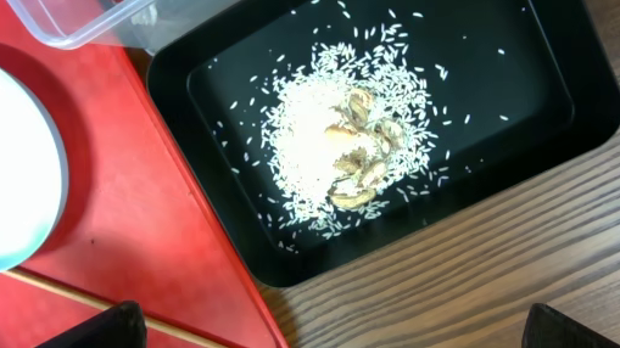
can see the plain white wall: no
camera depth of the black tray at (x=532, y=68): 26.6 cm
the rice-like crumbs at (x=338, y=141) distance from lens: 29.1 cm
